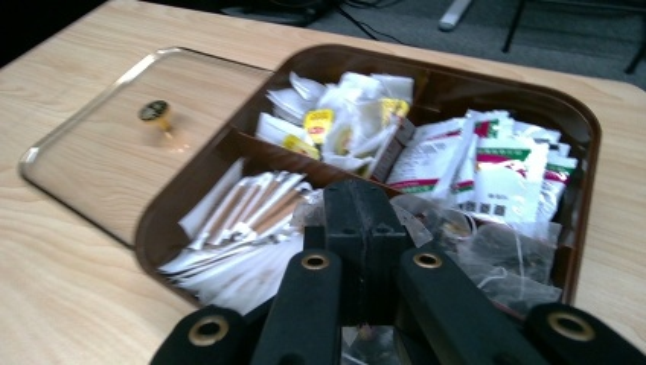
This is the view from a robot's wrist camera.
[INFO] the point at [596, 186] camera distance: 26 cm
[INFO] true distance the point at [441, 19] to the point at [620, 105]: 138 cm
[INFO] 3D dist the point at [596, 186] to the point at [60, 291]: 44 cm
